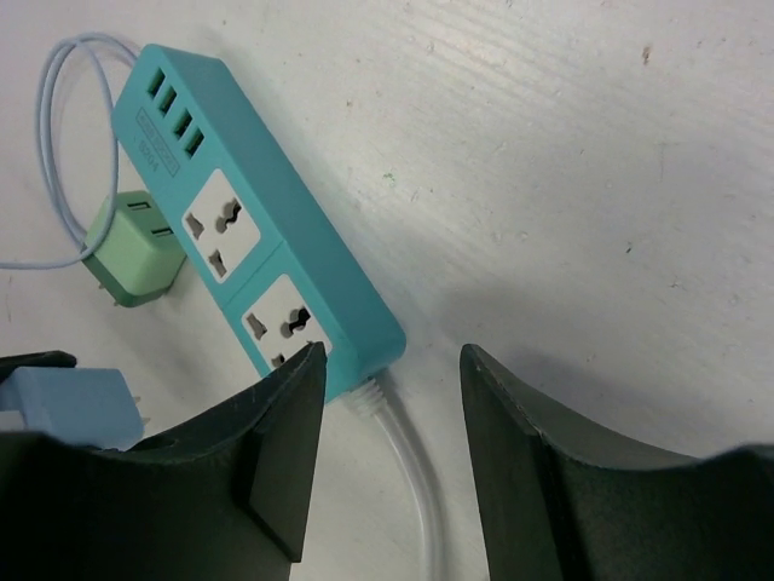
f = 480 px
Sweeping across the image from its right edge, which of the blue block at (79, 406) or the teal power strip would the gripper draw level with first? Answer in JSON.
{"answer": "the teal power strip"}
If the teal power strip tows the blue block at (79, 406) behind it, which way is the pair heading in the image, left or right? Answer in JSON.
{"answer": "right"}
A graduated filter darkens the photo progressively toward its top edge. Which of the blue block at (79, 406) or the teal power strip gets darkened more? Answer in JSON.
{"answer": "the teal power strip"}
